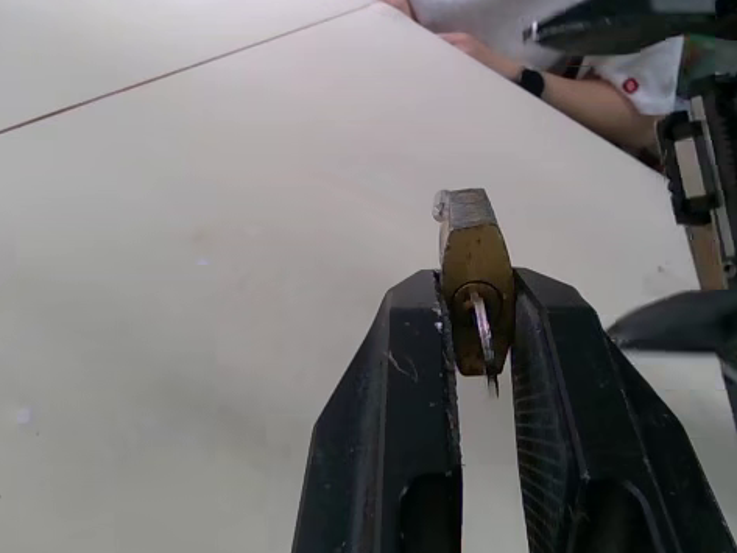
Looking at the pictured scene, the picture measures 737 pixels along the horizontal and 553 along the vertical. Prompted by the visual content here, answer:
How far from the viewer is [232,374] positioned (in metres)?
0.225

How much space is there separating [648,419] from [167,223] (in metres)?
0.231

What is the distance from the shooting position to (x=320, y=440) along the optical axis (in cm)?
6.8

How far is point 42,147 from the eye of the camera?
262 millimetres

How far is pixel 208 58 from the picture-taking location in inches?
14.99

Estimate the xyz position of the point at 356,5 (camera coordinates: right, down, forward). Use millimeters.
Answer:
(-12, -269, 595)

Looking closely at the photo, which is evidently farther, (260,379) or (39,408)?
(260,379)

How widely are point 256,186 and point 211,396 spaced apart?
12.7 cm

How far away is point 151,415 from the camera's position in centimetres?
20.1

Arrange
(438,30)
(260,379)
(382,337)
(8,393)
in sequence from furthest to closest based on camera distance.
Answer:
(438,30)
(260,379)
(8,393)
(382,337)

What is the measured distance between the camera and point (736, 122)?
176 mm

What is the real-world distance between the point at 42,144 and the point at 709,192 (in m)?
0.257

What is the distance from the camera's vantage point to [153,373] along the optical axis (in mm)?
211

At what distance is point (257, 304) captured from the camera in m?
0.253

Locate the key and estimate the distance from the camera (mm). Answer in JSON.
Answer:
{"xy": [485, 338], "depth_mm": 89}

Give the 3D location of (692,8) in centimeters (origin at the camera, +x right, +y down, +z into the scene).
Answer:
(8.5, -7.1, 15.1)

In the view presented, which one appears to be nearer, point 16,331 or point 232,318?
point 16,331

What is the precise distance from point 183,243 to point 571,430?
220 mm

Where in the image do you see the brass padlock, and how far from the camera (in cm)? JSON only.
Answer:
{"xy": [476, 276], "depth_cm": 9.4}
